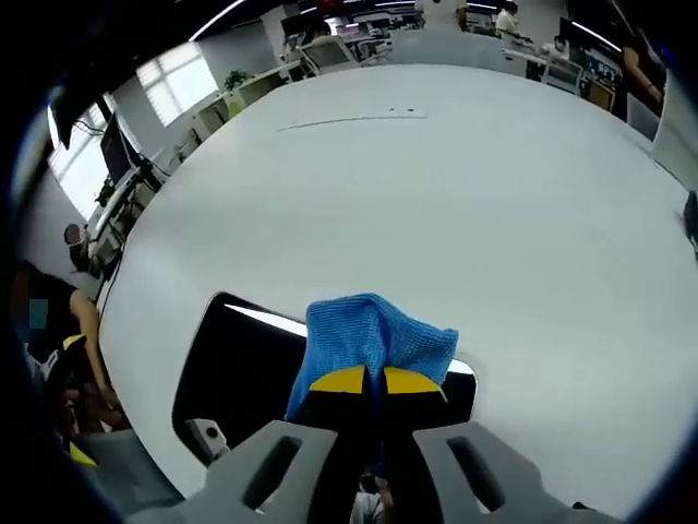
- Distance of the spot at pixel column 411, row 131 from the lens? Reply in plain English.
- Its depth is about 27.7 cm.
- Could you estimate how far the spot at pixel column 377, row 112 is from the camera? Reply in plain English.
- The camera is 33.4 cm from the spot at pixel column 377, row 112.
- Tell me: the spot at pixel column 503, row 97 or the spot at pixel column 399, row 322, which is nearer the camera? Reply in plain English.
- The spot at pixel column 399, row 322, it seems.
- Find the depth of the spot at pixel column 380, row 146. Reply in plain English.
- Around 26.5 cm.
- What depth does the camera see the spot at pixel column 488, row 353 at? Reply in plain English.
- Somewhere near 12.2 cm.
